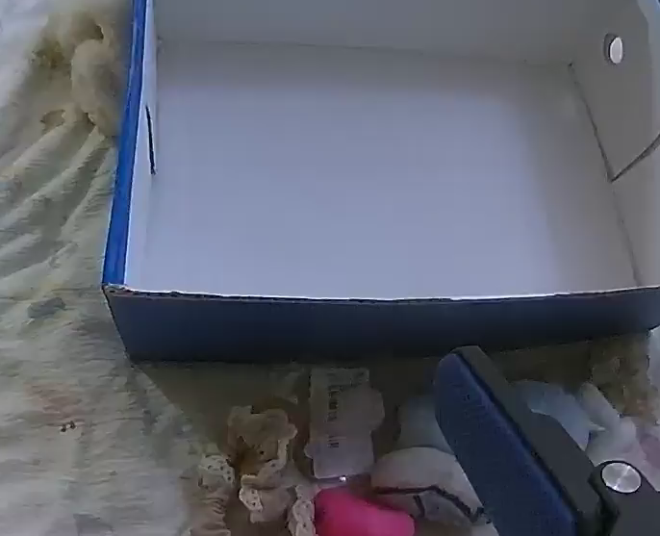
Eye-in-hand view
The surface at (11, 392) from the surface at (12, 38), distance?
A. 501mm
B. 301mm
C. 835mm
B
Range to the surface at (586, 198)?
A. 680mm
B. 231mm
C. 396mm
C
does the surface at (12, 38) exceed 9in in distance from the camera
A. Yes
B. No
A
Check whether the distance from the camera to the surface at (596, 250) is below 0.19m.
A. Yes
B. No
B
